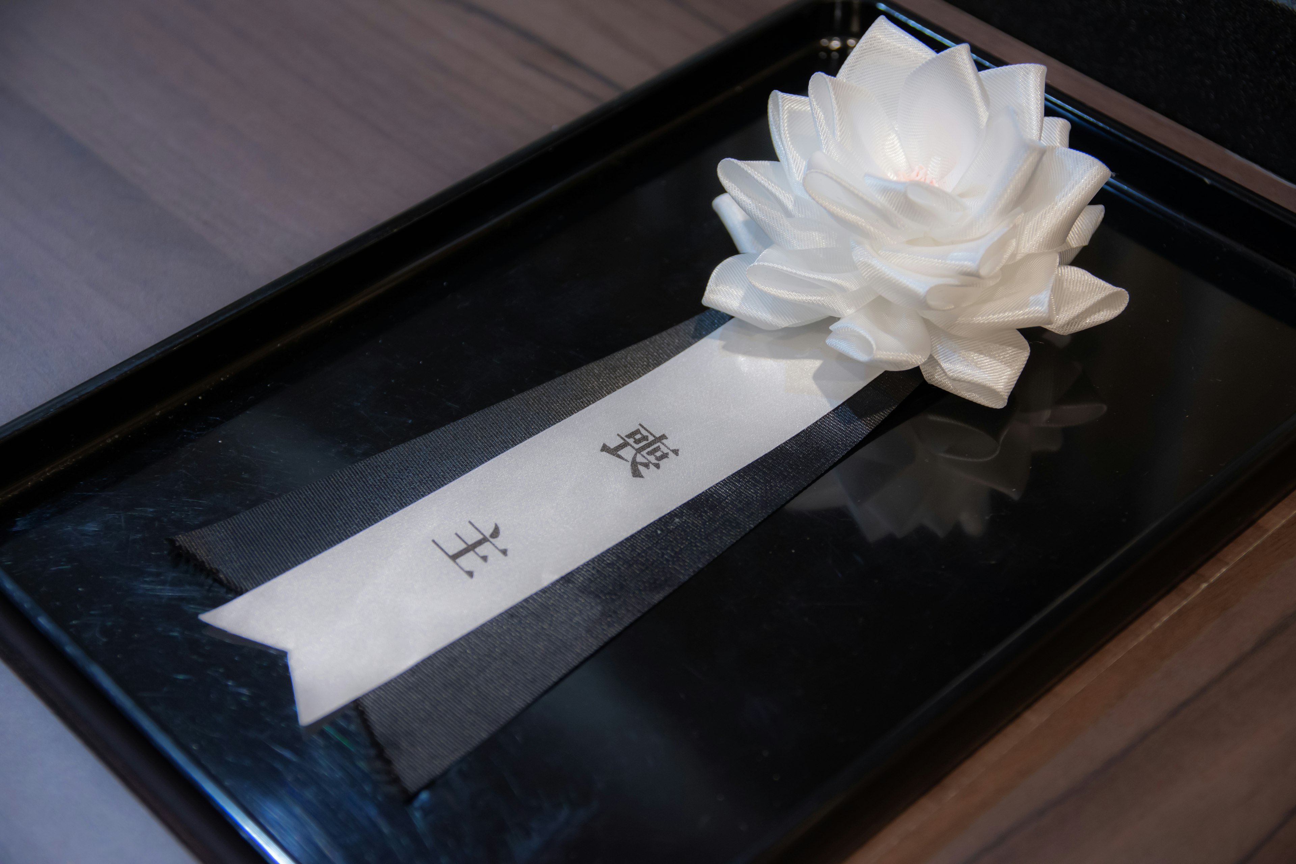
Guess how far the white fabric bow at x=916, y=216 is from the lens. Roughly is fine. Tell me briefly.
Its depth is about 30 cm.
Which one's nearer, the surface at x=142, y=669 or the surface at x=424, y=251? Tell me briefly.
the surface at x=142, y=669
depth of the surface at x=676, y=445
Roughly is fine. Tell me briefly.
31 cm.
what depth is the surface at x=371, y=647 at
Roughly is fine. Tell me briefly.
The depth is 28 cm.
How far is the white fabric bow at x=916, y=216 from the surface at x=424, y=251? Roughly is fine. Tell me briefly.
~11 cm
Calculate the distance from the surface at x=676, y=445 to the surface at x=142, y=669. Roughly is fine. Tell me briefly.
Approximately 11 cm.
